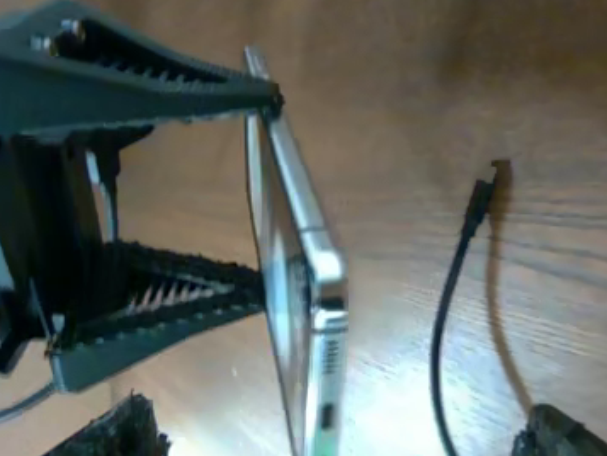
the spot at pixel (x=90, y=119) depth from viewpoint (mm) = 148
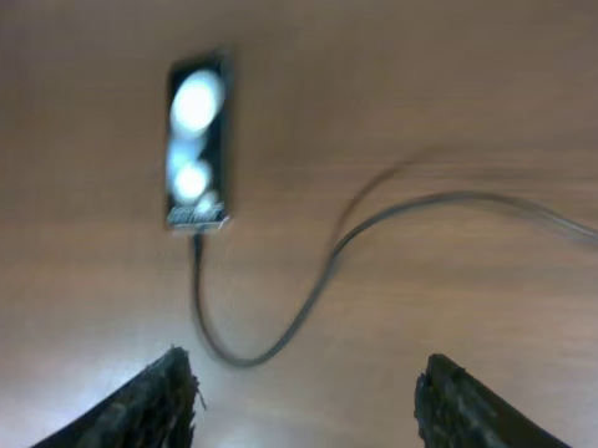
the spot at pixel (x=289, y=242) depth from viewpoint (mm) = 342
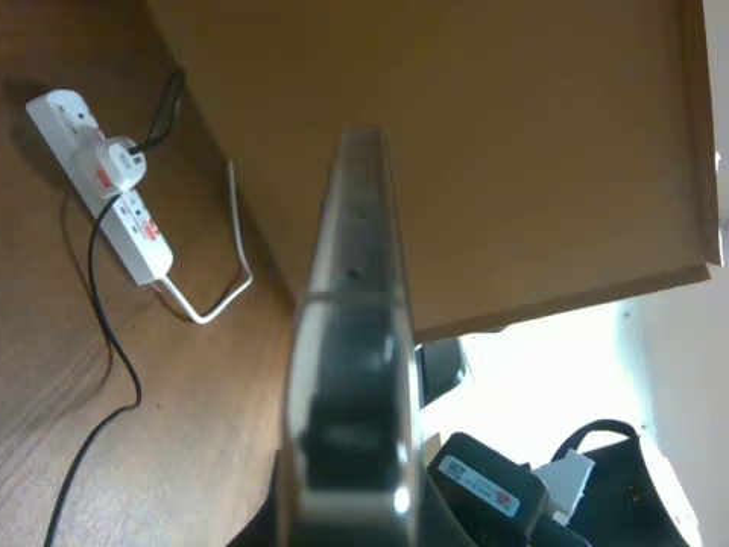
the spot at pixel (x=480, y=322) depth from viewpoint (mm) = 997
